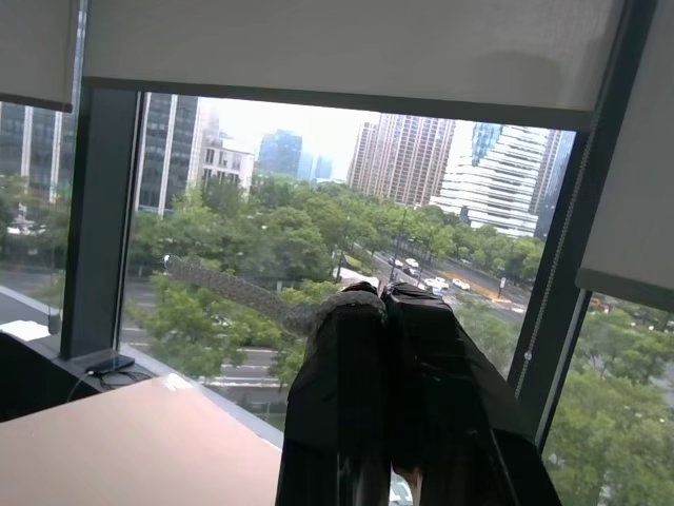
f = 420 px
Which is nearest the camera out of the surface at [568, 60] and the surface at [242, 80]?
It looks like the surface at [568, 60] is nearer.
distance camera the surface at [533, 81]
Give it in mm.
That's 447 millimetres.
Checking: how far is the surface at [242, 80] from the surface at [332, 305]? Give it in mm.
Roughly 682 millimetres in a straight line.
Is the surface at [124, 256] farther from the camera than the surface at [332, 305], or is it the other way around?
The surface at [124, 256] lies farther out.
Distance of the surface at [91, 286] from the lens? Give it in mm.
About 997 millimetres from the camera.
